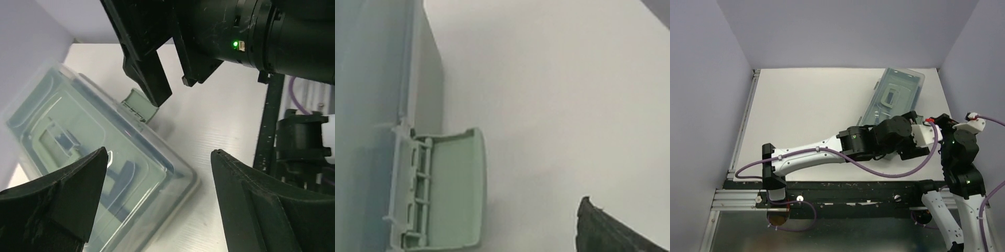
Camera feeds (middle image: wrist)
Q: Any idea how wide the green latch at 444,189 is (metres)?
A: 0.051 metres
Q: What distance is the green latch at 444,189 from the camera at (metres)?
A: 0.366 metres
